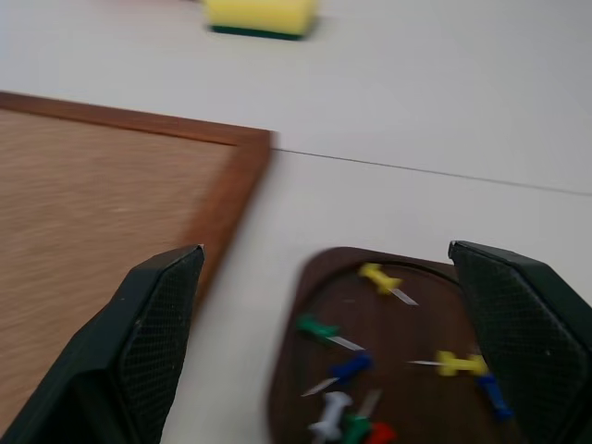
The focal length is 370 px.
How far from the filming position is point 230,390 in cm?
12.8

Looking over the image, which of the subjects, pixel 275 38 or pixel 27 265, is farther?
pixel 275 38

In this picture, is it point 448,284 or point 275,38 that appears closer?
point 448,284

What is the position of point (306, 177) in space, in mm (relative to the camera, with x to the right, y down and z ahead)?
(9, -26, 209)

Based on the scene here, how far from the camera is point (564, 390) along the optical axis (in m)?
0.06

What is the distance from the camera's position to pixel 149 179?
0.19 m

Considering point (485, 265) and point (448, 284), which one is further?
point (448, 284)

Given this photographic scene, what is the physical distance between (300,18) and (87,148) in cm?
23.4

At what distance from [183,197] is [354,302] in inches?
3.77

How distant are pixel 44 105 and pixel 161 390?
23.8cm

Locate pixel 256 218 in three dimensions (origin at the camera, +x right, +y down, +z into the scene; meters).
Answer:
(-0.017, -0.002, 0.185)

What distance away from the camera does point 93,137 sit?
213 mm

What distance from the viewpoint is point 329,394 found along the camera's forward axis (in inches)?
4.82

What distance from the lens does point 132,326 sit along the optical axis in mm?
62

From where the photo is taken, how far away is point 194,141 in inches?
8.31

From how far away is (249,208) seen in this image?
0.621ft

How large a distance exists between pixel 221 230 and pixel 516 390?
0.408 ft

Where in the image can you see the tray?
(388,371)
